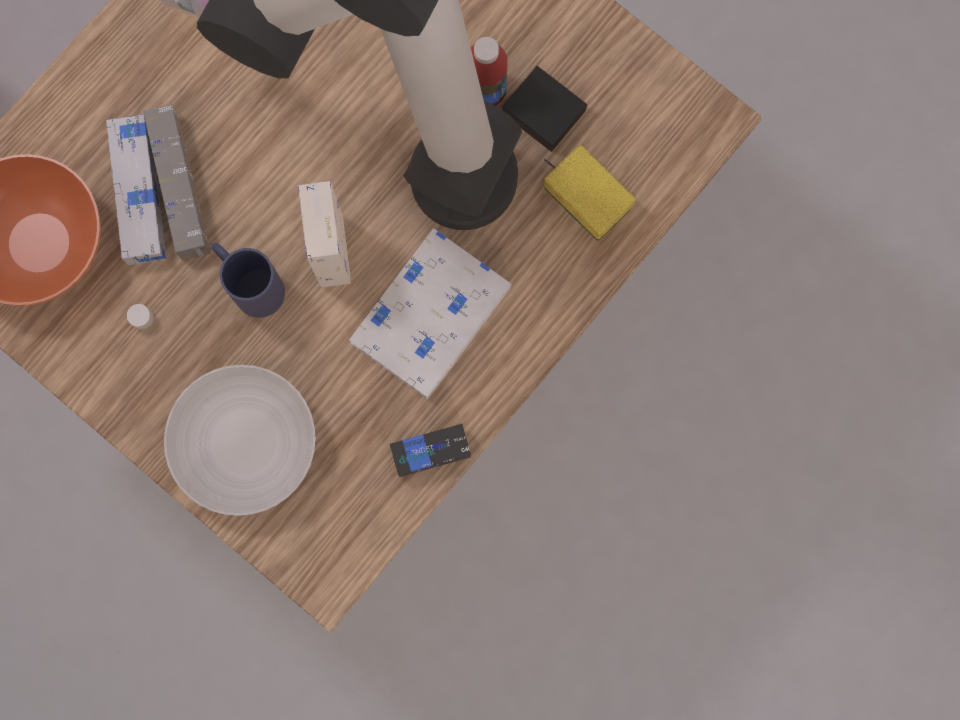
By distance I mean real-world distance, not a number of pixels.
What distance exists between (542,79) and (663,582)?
104.1 centimetres

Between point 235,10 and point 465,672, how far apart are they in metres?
1.464

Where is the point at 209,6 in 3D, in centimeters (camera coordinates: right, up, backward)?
(-26.7, 34.8, -151.7)

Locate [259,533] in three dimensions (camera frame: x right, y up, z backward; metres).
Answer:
(-0.276, -0.217, -1.925)

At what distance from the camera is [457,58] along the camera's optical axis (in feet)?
5.027

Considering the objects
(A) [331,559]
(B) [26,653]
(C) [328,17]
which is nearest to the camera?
(C) [328,17]

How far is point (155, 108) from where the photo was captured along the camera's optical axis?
196.4 cm

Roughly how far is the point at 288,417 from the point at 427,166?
36.5 centimetres

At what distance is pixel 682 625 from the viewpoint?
2660mm

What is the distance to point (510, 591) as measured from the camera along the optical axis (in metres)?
2.670

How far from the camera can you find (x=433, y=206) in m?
1.955

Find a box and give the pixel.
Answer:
[324, 234]

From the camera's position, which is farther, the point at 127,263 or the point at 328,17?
the point at 127,263

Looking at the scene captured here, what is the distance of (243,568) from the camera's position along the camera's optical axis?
8.780 feet

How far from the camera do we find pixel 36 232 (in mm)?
1982

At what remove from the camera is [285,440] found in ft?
6.358

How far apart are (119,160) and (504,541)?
104.8cm

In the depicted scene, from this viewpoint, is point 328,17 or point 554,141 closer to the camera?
point 328,17
